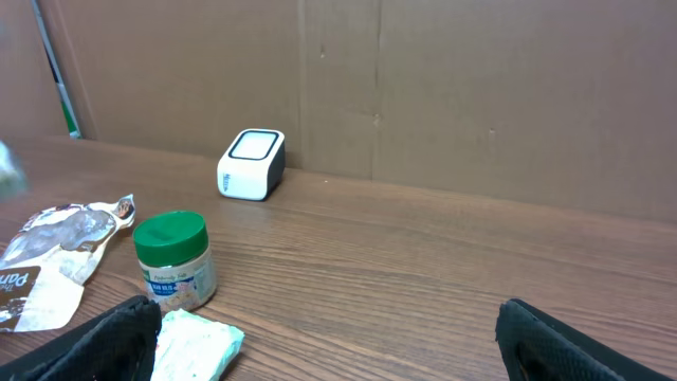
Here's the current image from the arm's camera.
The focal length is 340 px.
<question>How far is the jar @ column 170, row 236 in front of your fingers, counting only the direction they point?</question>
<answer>7.9 inches.</answer>
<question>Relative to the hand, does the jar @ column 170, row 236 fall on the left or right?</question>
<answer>Left.</answer>
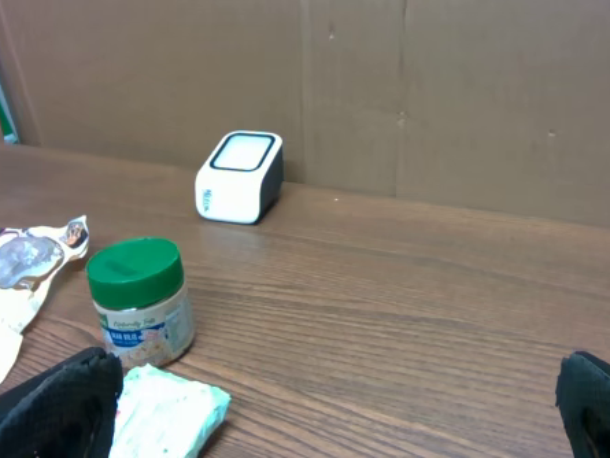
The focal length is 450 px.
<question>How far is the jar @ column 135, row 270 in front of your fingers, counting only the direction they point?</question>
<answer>7.8 inches.</answer>
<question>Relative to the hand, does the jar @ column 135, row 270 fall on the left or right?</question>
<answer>Left.</answer>
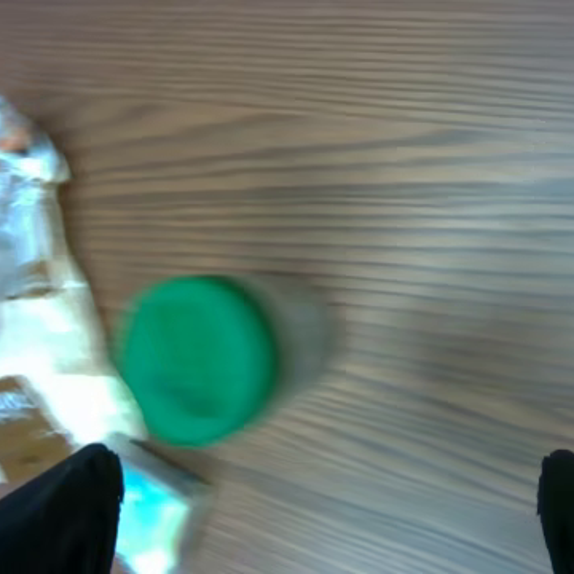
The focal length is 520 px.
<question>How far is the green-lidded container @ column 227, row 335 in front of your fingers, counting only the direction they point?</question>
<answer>3.6 inches.</answer>
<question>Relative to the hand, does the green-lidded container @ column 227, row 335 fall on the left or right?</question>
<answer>Left.</answer>
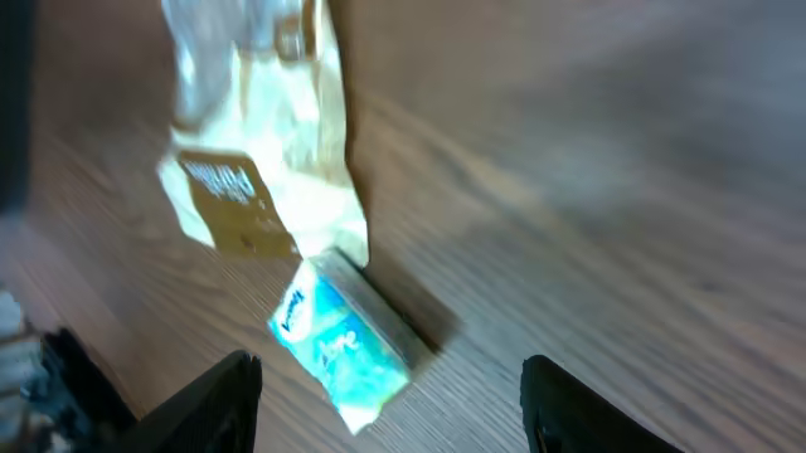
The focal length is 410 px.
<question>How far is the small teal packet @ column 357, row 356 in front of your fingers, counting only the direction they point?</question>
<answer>2.6 inches.</answer>
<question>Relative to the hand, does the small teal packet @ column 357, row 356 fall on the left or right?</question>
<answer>Left.</answer>
